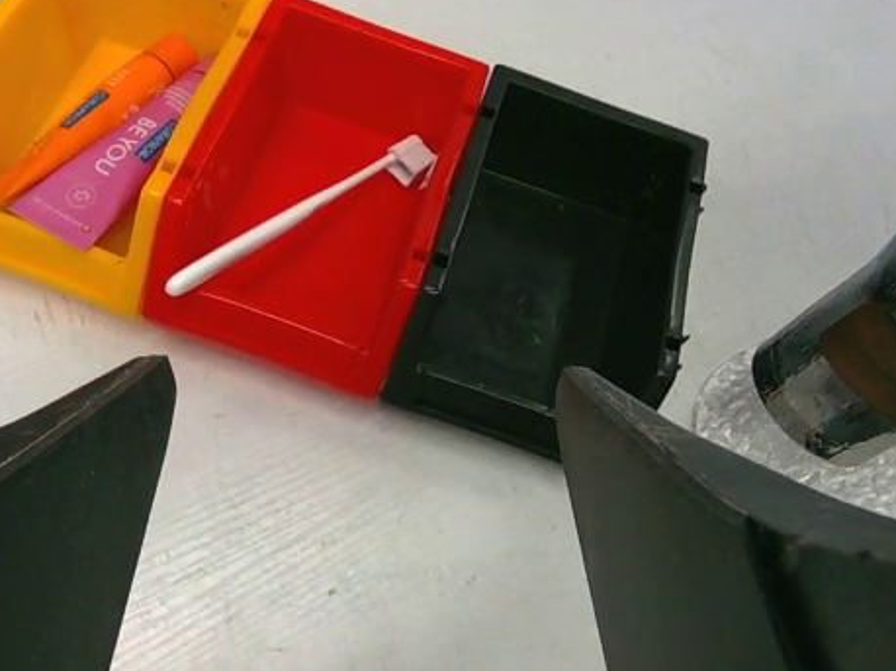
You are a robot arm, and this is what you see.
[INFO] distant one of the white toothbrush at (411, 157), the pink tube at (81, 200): white toothbrush
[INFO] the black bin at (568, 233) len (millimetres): 179
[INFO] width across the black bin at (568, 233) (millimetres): 117
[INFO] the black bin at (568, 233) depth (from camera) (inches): 18
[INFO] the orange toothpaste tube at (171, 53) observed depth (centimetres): 43
